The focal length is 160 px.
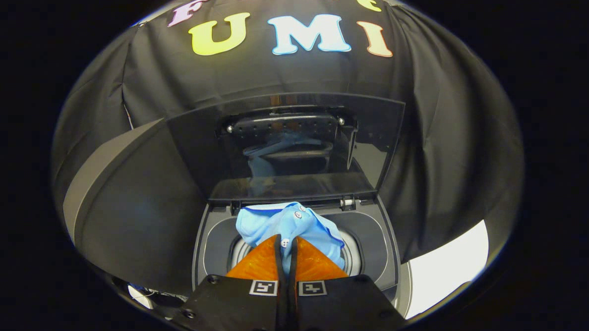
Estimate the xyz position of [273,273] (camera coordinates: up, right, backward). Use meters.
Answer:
(-0.072, -0.012, -0.073)

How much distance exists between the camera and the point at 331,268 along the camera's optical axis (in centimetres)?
7.7

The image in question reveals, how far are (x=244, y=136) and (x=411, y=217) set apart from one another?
3.049ft

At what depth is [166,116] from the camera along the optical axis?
673 millimetres

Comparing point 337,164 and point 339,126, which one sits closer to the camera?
point 339,126

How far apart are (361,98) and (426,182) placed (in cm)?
71.9

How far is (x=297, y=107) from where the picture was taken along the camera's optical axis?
0.191 metres

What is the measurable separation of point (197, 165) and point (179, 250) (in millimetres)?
185

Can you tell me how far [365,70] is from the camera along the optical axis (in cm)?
61.0

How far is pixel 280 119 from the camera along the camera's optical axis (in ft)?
0.638

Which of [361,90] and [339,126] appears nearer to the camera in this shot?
[339,126]

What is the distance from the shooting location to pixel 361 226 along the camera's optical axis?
0.265 meters

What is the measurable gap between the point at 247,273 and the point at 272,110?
194 millimetres

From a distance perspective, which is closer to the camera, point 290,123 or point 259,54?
point 290,123

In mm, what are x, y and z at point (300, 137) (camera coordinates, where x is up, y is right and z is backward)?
(44, 8, -215)

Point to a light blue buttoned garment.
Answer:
[272, 222]

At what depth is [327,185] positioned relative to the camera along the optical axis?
28.8 cm

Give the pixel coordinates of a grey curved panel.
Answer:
[87, 181]

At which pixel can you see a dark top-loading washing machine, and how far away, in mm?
[209, 236], 254 mm

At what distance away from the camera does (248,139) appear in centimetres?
21.7
